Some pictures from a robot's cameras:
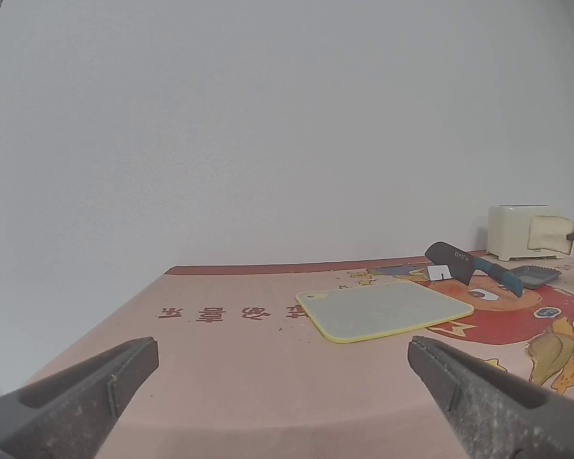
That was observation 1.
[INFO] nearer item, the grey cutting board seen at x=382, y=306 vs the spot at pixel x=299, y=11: The grey cutting board seen at x=382, y=306
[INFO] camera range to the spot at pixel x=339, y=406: 22 cm
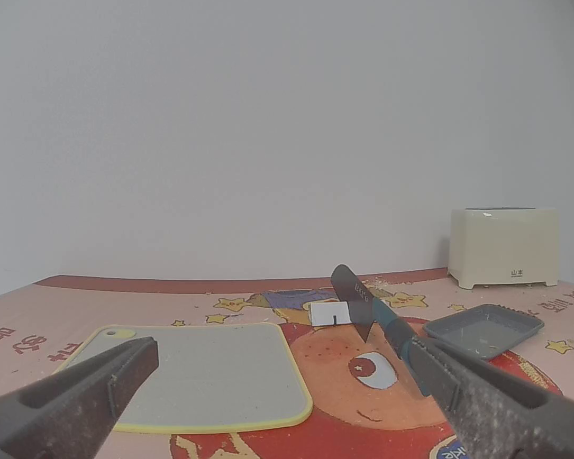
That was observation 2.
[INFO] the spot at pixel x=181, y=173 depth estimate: 61 cm
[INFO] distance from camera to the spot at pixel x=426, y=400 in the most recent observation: 21 cm
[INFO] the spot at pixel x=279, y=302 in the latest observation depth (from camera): 49 cm
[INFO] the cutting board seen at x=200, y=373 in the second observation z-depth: 26 cm
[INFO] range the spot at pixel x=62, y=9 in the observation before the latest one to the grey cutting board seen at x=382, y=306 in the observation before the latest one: 137 cm
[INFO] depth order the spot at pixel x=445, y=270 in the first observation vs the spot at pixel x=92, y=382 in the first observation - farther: The spot at pixel x=445, y=270 in the first observation
